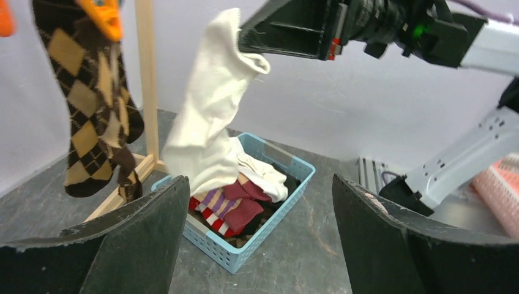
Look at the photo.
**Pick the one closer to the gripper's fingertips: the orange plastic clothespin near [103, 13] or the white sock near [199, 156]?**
the white sock

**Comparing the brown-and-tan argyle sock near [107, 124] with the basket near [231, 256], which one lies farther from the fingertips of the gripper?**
the basket

